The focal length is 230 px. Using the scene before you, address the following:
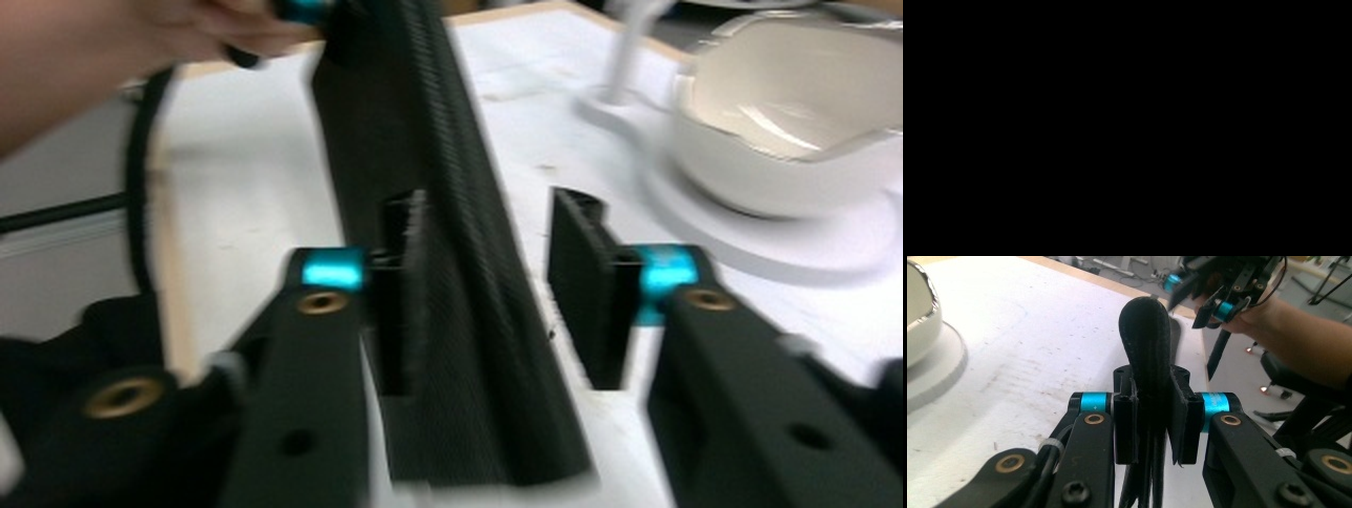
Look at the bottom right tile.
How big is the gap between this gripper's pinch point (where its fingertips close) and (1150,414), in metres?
0.020

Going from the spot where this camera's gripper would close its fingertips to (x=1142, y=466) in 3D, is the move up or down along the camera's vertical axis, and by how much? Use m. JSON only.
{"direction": "down", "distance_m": 0.029}

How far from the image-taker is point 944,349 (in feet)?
0.811

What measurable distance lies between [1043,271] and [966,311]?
0.752 feet

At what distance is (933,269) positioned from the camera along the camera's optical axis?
0.383 m

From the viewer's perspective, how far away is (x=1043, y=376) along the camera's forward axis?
0.278 meters

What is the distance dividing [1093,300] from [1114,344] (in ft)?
0.490

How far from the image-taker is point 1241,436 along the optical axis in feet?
0.214

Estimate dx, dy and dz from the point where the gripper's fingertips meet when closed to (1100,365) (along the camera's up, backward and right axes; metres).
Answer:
(0.031, -0.209, -0.051)

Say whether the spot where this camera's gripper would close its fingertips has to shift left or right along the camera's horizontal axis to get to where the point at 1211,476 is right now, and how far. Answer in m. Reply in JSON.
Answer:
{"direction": "right", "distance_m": 0.018}

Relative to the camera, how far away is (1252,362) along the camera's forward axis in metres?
2.061

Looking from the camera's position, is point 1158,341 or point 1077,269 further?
point 1077,269

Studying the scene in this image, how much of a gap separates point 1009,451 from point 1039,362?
0.249 m

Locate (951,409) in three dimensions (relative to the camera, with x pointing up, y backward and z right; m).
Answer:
(-0.025, -0.214, -0.169)

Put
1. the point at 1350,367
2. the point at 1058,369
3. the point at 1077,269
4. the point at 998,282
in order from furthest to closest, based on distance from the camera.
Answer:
1. the point at 1077,269
2. the point at 998,282
3. the point at 1350,367
4. the point at 1058,369

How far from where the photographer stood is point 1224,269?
9.94 inches

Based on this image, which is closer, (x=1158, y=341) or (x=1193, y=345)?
(x=1158, y=341)

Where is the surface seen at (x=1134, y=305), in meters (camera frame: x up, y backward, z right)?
(0.027, -0.082, 0.002)

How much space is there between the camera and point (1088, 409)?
89mm

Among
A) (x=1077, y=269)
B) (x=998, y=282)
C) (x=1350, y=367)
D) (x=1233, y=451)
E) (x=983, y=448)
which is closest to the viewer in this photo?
(x=1233, y=451)

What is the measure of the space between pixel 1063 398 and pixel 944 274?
333 mm

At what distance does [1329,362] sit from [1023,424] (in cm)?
42.4

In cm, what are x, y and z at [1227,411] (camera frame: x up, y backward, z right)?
(-1.0, -8.2, 3.6)

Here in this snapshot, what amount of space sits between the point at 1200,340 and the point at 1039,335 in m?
0.308

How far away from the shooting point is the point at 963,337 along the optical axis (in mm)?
287

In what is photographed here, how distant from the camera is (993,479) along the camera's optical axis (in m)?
0.053
